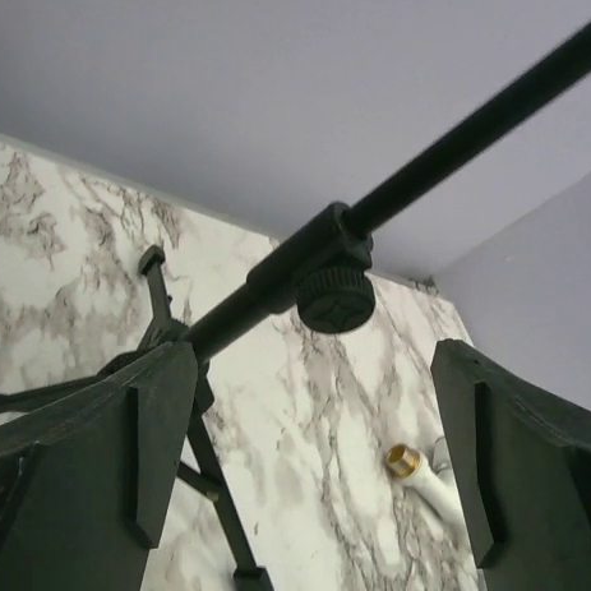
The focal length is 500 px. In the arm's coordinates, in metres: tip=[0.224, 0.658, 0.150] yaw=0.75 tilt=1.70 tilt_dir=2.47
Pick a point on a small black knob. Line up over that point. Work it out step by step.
Small black knob: at (335, 298)
Going straight down, the gripper lands at: (89, 505)
Offset right in the picture ≈ -0.008 m (measured parallel to the ground, though from here the point appears right of the landing spot)
Offset up in the picture ≈ 0.005 m
Picture right, in the arm's axes = (cos(yaw), sin(yaw)) = (cos(0.75), sin(0.75)) = (0.732, 0.682)
Picture up, in the arm's axes = (-sin(yaw), cos(yaw)) = (-0.682, 0.732)
Move = offset right × picture right + offset up × picture up = -0.008 × (0.732, 0.682) + 0.005 × (-0.682, 0.732) = (-0.009, -0.002) m
New position = tip + move = (0.224, 0.658) + (-0.009, -0.002) = (0.215, 0.656) m
Distance to move = √((-0.009)² + (-0.002)²) = 0.009 m
Already lined up (within 0.02 m)? 0.009 < 0.02, so yes
